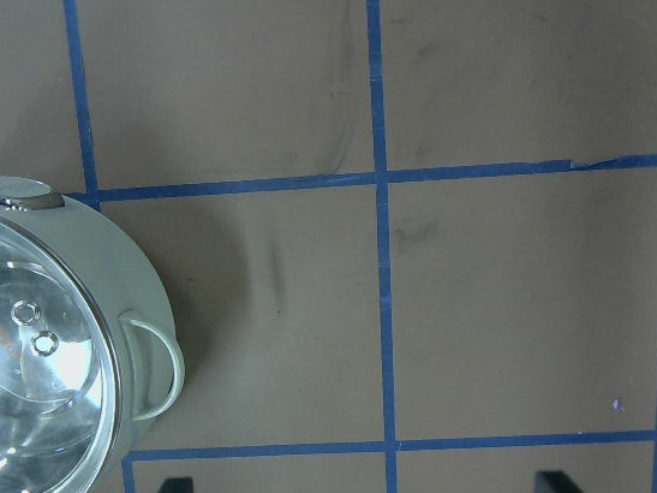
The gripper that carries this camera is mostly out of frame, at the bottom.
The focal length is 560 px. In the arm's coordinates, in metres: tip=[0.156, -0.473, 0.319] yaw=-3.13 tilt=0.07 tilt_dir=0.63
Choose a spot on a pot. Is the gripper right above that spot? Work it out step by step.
Pot: pixel (58, 364)
Going straight down, the gripper lands at: (353, 298)
Error right in the image ≈ -0.236 m
Error up in the image ≈ -0.044 m
Image right, in the arm's axes = (cos(yaw), sin(yaw)) = (cos(-3.13), sin(-3.13)) = (-1.000, -0.012)
Image up, in the arm's axes = (-sin(yaw), cos(yaw)) = (0.012, -1.000)
Move = error right · image right + error up · image up = -0.236 · (-1.000, -0.012) + (-0.044) · (0.012, -1.000) = (0.235, 0.047) m
New position = tip + move = (0.156, -0.473) + (0.235, 0.047) = (0.391, -0.426) m
Length of the move = √(0.235² + 0.047²) = 0.240 m
Lined up (within 0.02 m)? 0.240 ≥ 0.02, so no
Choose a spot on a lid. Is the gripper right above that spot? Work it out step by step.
Lid: pixel (23, 382)
Going straight down, the gripper lands at: (353, 298)
Error right in the image ≈ -0.263 m
Error up in the image ≈ -0.057 m
Image right, in the arm's axes = (cos(yaw), sin(yaw)) = (cos(-3.13), sin(-3.13)) = (-1.000, -0.012)
Image up, in the arm's axes = (-sin(yaw), cos(yaw)) = (0.012, -1.000)
Move = error right · image right + error up · image up = -0.263 · (-1.000, -0.012) + (-0.057) · (0.012, -1.000) = (0.262, 0.060) m
New position = tip + move = (0.156, -0.473) + (0.262, 0.060) = (0.418, -0.413) m
Length of the move = √(0.262² + 0.060²) = 0.269 m
Lined up (within 0.02 m)? 0.269 ≥ 0.02, so no
